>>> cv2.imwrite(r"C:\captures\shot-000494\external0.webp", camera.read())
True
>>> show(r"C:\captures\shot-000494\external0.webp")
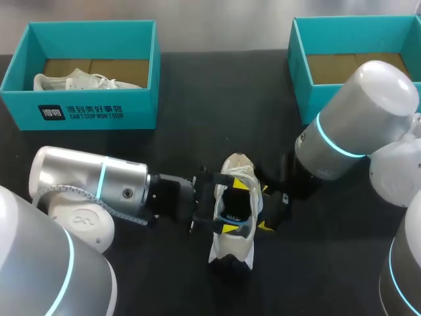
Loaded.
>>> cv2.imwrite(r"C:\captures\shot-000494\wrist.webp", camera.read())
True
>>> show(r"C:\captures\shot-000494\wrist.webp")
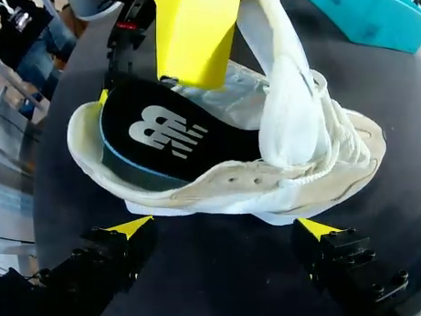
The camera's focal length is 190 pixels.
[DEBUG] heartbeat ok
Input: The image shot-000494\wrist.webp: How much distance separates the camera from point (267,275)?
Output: 16.1 cm
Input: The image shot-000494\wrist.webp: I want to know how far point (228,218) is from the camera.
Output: 18.7 cm
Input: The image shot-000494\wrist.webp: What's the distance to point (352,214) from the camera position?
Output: 16.7 cm
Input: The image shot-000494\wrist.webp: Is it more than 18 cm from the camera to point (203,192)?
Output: No
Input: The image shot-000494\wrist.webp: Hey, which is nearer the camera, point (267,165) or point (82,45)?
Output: Point (267,165)
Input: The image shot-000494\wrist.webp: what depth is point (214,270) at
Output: 17.0 cm
